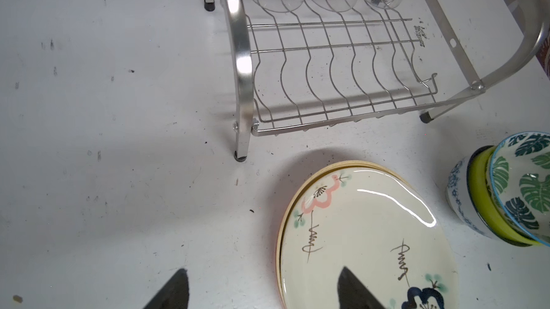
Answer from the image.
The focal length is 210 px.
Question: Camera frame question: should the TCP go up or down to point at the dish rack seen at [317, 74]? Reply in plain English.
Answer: To be aimed dead at the dish rack, I should move in my camera view up.

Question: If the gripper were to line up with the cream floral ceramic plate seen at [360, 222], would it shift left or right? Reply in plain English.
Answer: Compared with the jaws, the cream floral ceramic plate seen at [360, 222] is off to the right.

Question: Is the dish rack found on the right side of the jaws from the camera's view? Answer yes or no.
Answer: Yes

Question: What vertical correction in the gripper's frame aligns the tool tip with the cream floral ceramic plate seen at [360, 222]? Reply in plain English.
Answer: The TCP, moving up or down in the tool frame to center on the cream floral ceramic plate seen at [360, 222], needs to go 85mm down.

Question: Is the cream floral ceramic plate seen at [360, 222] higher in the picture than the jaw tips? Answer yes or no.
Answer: Yes.

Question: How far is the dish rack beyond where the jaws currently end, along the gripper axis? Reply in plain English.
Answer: The forward distance from the fingertips along the approach axis to the dish rack is 278mm.

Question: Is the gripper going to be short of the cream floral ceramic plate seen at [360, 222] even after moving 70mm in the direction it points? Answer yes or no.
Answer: Yes

